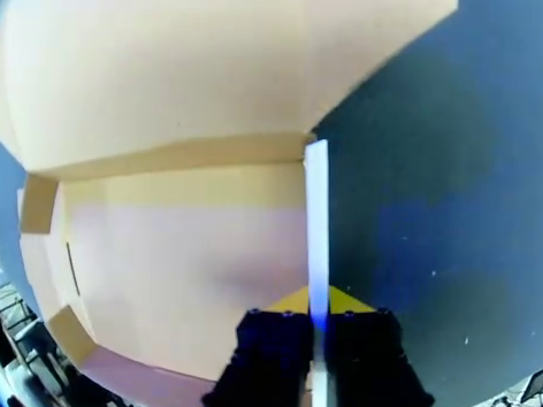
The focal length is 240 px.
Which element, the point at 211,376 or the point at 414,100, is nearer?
the point at 414,100

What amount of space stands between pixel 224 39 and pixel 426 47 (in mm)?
107

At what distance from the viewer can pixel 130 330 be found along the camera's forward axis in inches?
5.21

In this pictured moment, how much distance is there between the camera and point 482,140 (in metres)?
0.09

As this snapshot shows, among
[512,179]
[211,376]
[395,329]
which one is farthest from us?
[211,376]

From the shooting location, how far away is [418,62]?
91mm

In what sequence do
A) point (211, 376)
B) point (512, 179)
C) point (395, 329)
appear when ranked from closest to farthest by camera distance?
1. point (395, 329)
2. point (512, 179)
3. point (211, 376)

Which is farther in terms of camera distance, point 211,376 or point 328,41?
point 211,376

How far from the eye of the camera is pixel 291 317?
71 mm

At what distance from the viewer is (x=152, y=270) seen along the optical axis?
12.3cm

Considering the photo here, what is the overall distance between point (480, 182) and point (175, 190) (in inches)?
6.20

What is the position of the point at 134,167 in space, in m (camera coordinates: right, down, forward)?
(-0.077, -0.019, 0.116)

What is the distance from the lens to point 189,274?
11.8 centimetres

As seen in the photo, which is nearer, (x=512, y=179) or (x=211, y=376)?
(x=512, y=179)

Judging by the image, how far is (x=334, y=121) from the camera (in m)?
0.10

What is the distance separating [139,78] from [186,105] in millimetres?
45

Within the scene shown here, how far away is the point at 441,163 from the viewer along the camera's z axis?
3.68 inches

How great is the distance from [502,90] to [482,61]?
21 mm

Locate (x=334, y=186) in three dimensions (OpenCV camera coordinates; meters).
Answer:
(0.028, -0.007, 0.104)

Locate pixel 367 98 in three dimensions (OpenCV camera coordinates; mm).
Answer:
(43, -49, 98)

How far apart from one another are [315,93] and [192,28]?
8.4 centimetres

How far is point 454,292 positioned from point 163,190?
165 millimetres

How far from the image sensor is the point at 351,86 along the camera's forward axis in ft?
0.31
